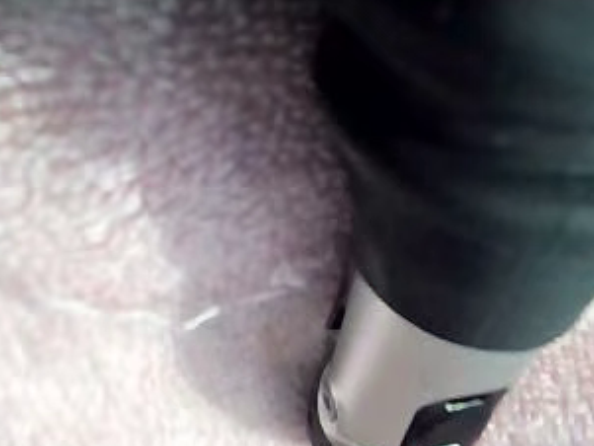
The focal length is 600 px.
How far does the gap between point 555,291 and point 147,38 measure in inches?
2.73

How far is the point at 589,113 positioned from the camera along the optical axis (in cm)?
6.2

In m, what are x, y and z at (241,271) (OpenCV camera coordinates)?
(-0.010, 0.008, 0.105)

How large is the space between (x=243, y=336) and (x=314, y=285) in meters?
0.016

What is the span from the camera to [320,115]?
0.092 meters

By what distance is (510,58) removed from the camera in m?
0.059

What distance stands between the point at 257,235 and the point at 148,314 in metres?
0.024

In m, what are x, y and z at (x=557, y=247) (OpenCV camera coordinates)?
(0.031, 0.003, 0.072)

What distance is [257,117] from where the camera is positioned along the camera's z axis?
9.8cm

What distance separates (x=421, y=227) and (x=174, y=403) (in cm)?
6.3

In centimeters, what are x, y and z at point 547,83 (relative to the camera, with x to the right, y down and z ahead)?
(2.5, -1.4, 5.9)

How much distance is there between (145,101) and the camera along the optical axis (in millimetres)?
95

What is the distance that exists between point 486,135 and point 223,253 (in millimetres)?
53

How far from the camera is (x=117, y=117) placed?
0.095m

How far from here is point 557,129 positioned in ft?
0.209

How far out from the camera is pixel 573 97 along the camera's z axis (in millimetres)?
60

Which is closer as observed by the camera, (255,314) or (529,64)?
(529,64)

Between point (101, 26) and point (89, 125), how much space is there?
16 millimetres

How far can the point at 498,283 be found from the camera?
7.6 cm
